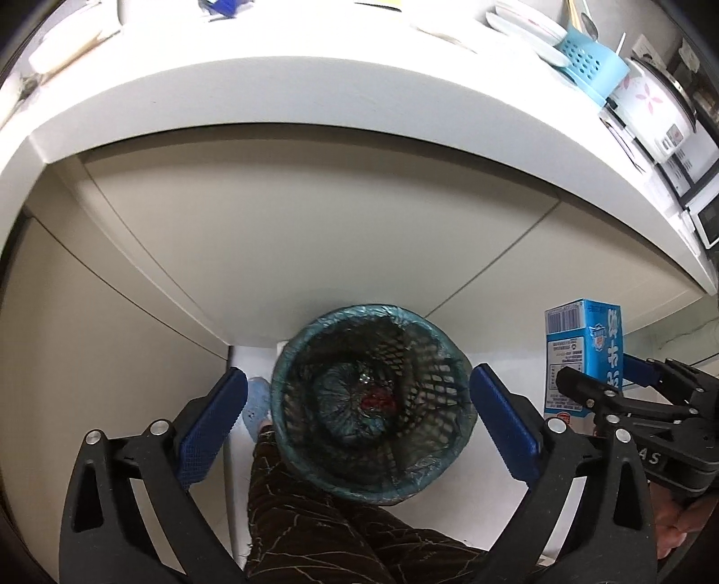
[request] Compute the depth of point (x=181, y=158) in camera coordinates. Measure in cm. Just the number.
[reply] 13.6
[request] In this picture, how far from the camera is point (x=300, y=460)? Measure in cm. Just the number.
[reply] 29.6
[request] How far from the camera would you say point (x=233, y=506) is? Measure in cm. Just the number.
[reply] 60.1
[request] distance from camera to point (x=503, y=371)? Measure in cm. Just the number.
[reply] 89.7
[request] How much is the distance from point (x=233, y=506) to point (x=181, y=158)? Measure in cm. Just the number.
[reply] 90.5
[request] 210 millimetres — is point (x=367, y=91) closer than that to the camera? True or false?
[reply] true
